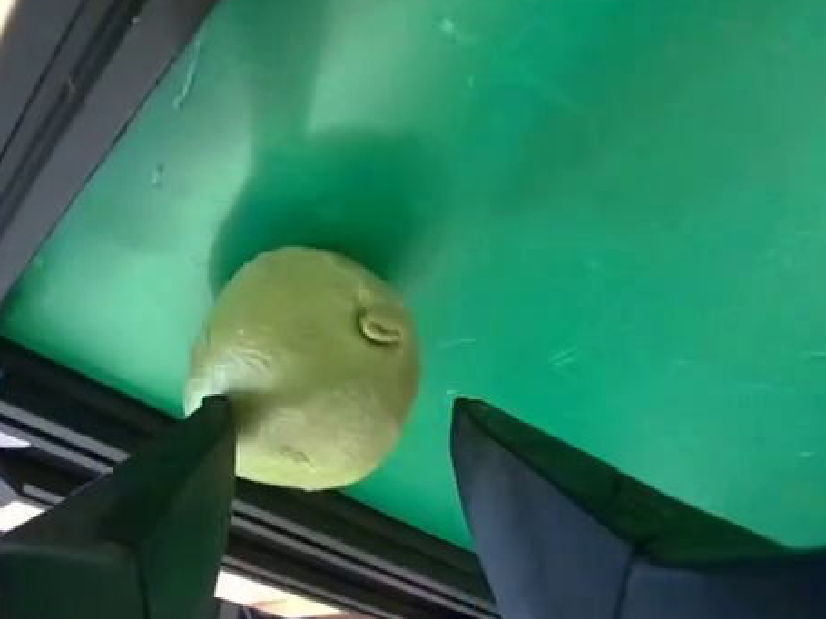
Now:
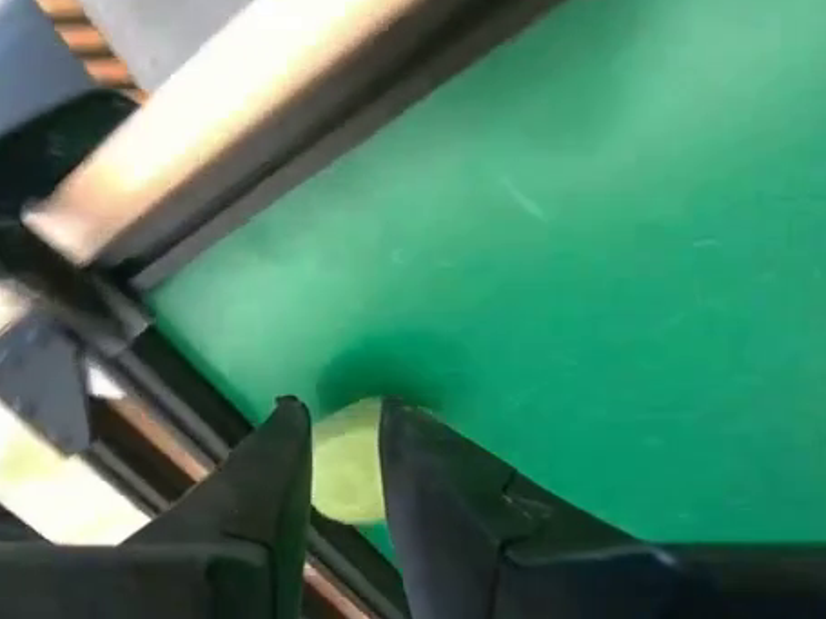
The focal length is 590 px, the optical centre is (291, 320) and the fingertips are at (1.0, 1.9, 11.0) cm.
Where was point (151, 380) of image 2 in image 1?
[40, 422]
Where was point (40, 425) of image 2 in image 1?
out of view
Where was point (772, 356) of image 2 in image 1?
out of view
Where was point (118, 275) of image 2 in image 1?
out of view
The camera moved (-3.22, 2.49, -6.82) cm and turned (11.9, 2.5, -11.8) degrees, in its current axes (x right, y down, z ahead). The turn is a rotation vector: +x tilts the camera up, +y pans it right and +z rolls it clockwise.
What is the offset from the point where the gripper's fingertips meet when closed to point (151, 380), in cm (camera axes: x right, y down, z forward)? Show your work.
In image 1: (40, 422)
Lens distortion: small
With the camera's turn undone = (40, 422) rotated by (-11.9, -2.5, 11.8) degrees = (-35, 496)
Parallax in x = -35 - 151 = -186 px
Pixels from centre = -35 - 291 = -326 px
Depth = (focal length × move right - pixels from centre × move ahead) / parallax = (590 × (-3.22) - (-326) × (-6.82)) / (-186) = (-1899.8 - 2223.32) / (-186) = -4123.12 / (-186) = 22.2 cm
Right of the camera = (x - centre x) × depth / focal length = (151 - 291) × 22.2 / 590 = -5.3 cm
Down from the camera = (y - centre y) × depth / focal length = (380 - 320) × 22.2 / 590 = 2.3 cm
Offset = (right, down, depth) - fingertips = (-5.3, 2.3, 22.2) - (1.0, 1.9, 11.0) = (-6.3, 0.4, 11.2) cm
Is that point where the fingertips would close? no
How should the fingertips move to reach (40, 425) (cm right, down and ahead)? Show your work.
In image 1: out of view, so can't triangulate
Estimated depth ≈ 25.2 cm
Right of the camera = (x - centre x) × depth / focal length = (40 - 291) × 25.2 / 590 = -10.7 cm
Down from the camera = (y - centre y) × depth / focal length = (425 - 320) × 25.2 / 590 = 4.5 cm
Offset = (right, down, depth) - fingertips = (-10.7, 4.5, 25.2) - (1.0, 1.9, 11.0) = (-11.7, 2.6, 14.2) cm
Is that point where the fingertips would close? no
